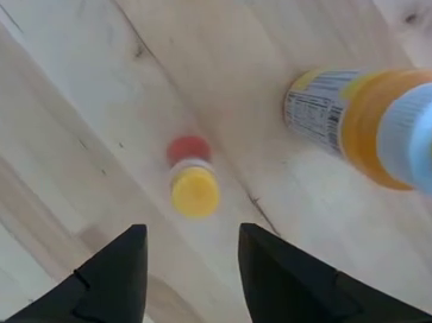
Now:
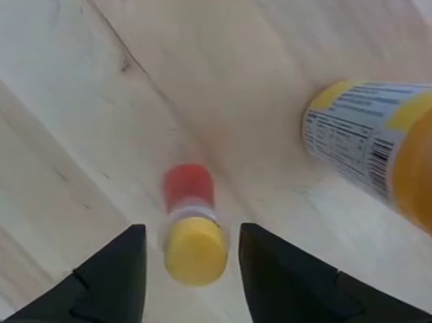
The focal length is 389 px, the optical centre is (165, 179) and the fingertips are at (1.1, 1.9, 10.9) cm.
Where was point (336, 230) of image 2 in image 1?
[312, 197]
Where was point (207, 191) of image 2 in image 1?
[205, 157]
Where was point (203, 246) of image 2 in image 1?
[201, 188]
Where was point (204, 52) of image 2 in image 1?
[204, 42]
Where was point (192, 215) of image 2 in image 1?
[192, 166]
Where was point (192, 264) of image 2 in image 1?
[192, 200]
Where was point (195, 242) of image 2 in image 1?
[195, 184]
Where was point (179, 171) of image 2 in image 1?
[181, 141]
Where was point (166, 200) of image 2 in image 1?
[170, 164]
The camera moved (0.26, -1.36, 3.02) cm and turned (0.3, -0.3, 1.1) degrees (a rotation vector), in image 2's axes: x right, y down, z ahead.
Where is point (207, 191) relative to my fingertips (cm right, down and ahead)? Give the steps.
Match in image 1: (205, 157)
Lens distortion: small
With the camera's turn undone = (205, 157) rotated by (-0.3, 0.3, -1.1) degrees = (207, 158)
Shift in y = 158 − 191 = -33 px
Pixels from centre = 158 − 179 = -21 px
Depth = (focal length × move down − pixels from centre × move ahead) / shift = (389 × (-1.36) − (-21) × 3.02) / (-33) = (-529.04 − (-63.42)) / (-33) = -465.62 / (-33) = 14.1 cm
Right of the camera = (x − centre x) × depth / focal length = (207 − 165) × 14.1 / 389 = 1.5 cm
Down from the camera = (y − centre y) × depth / focal length = (191 − 179) × 14.1 / 389 = 0.4 cm
From the fingertips = (right, down, depth) − fingertips = (1.5, 0.4, 14.1) − (1.1, 1.9, 10.9) = (0.4, -1.5, 3.2) cm
Would the fingertips close on that exact spot? no
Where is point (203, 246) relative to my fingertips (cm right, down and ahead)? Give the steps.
Match in image 1: (201, 188)
Lens distortion: small
With the camera's turn undone = (201, 188) rotated by (-0.3, 0.3, -1.1) degrees = (203, 189)
Shift in y = 189 − 246 = -57 px
Pixels from centre = 189 − 179 = 10 px
Depth = (focal length × move down − pixels from centre × move ahead) / shift = (389 × (-1.36) − 10 × 3.02) / (-57) = (-529.04 − 30.2) / (-57) = -559.24 / (-57) = 9.8 cm
Right of the camera = (x − centre x) × depth / focal length = (203 − 165) × 9.8 / 389 = 1.0 cm
Down from the camera = (y − centre y) × depth / focal length = (246 − 179) × 9.8 / 389 = 1.7 cm
From the fingertips = (right, down, depth) − fingertips = (1.0, 1.7, 9.8) − (1.1, 1.9, 10.9) = (-0.1, -0.2, -1.1) cm
Would the fingertips close on that exact spot? yes
